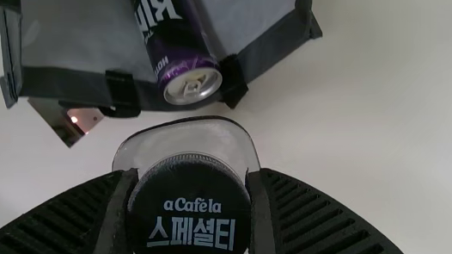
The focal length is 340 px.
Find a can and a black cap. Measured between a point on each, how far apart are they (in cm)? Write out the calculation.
Can: pixel (185, 65), depth: about 27.1 cm
Black cap: pixel (188, 219), depth: about 9.7 cm
Offset across the image: about 9.2 cm
Depth offset = 27.1 - 9.7 = 17.4 cm
Straight-line distance = sqrt(offset across the image^2 + depth offset^2) = sqrt(9.2^2 + 17.4^2) = 19.7 cm
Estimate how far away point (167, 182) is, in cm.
9.7
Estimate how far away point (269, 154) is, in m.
0.343
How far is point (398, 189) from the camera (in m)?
0.339
